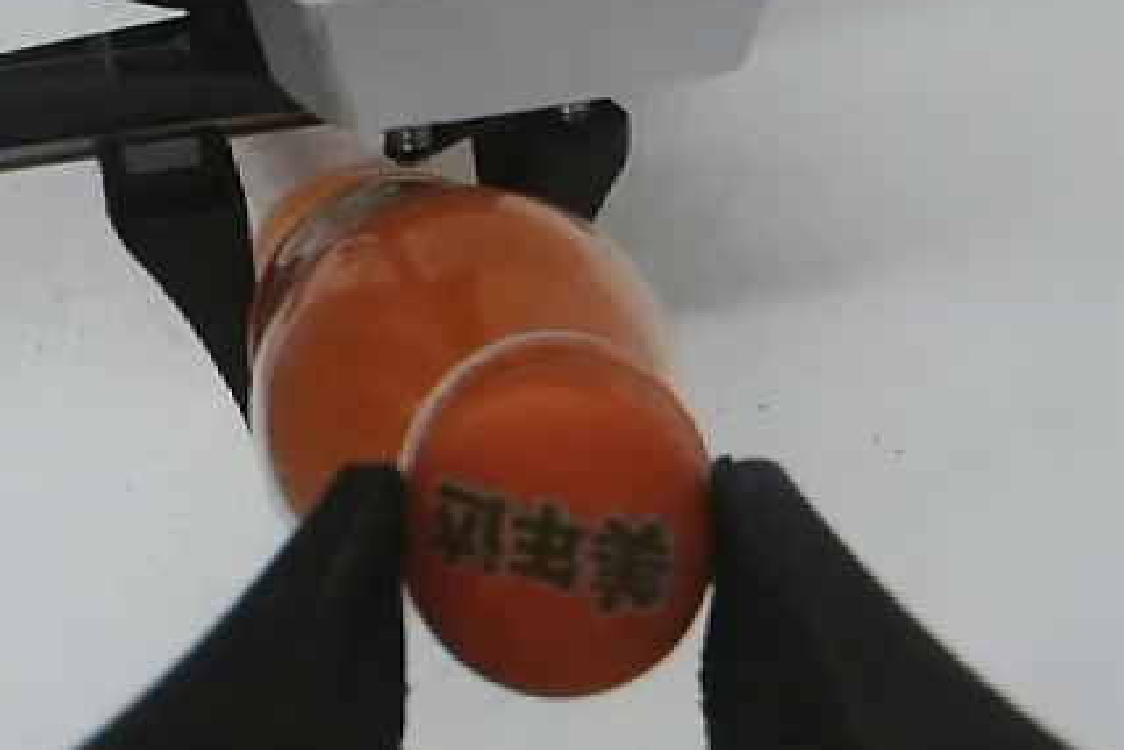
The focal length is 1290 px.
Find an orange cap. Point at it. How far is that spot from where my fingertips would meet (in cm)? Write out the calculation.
Where the fingertips would meet: at (562, 567), depth ≈ 12.1 cm
Orange cap: at (554, 461), depth ≈ 10.9 cm
Forward = object depth − fingertip depth = 10.9 − 12.1 = -1.2 cm
Right of the fingertips ≈ -0.1 cm
Down from the fingertips ≈ -1.1 cm
Distance = √(forward² + right² + down²) = √((-1.2)² + (-0.1)² + (-1.1)²) = 1.6 cm
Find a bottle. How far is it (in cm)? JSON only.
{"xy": [519, 298], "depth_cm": 15.8}
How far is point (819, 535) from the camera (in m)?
0.10
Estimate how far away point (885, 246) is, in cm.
37.9
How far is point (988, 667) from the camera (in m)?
0.40
